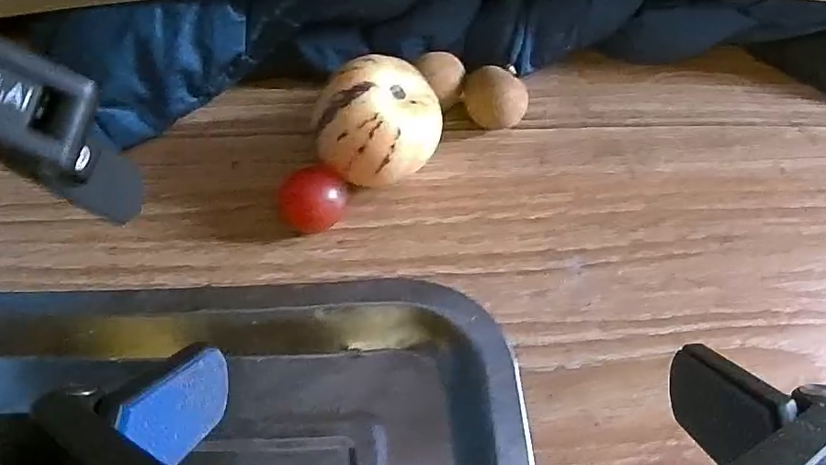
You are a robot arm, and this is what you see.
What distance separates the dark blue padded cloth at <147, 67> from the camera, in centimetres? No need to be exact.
28 cm.
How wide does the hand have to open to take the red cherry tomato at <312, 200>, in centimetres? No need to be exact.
3 cm.
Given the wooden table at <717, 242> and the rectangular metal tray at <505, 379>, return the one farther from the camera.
The wooden table.
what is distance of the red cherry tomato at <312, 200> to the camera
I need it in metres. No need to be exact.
0.25 m.
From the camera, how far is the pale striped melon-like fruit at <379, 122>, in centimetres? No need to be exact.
24 cm.
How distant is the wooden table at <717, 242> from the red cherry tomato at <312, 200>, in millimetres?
159 mm.
